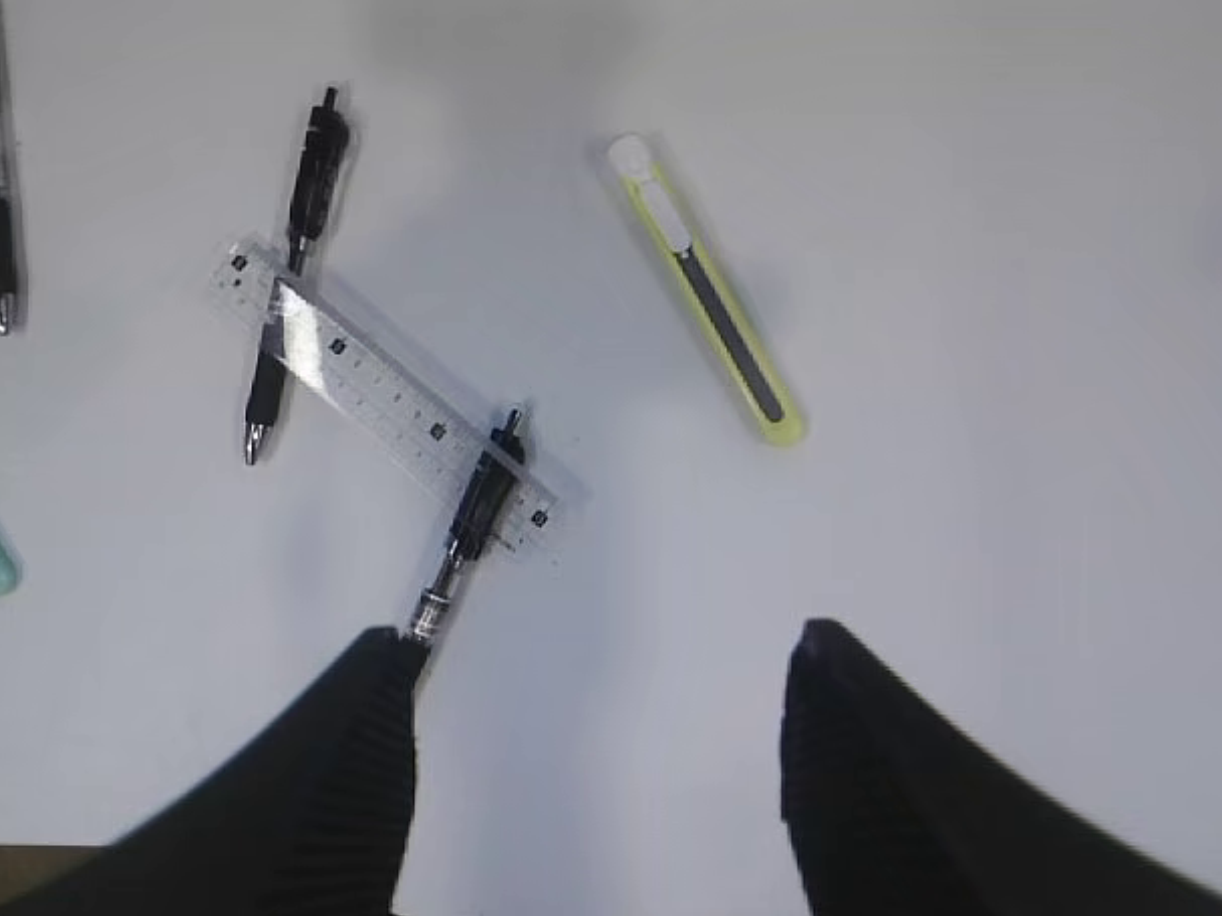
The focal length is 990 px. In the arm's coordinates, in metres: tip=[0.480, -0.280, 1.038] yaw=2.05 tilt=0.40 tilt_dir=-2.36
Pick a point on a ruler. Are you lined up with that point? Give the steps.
Ruler: pixel (385, 389)
Going straight down, the gripper lands at: (660, 481)
Gap right in the image ≈ -0.102 m
Gap up in the image ≈ 0.034 m
Image right, in the arm's axes = (cos(yaw), sin(yaw)) = (cos(2.05), sin(2.05)) = (-0.461, 0.887)
Image up, in the arm's axes = (-sin(yaw), cos(yaw)) = (-0.887, -0.461)
Move = gap right × image right + gap up × image up = -0.102 × (-0.461, 0.887) + 0.034 × (-0.887, -0.461) = (0.017, -0.106) m
New position = tip + move = (0.480, -0.280) + (0.017, -0.106) = (0.497, -0.386) m
Distance to move = √(0.017² + (-0.106)²) = 0.107 m
Lined up (within 0.02 m)? 0.107 ≥ 0.02, so no
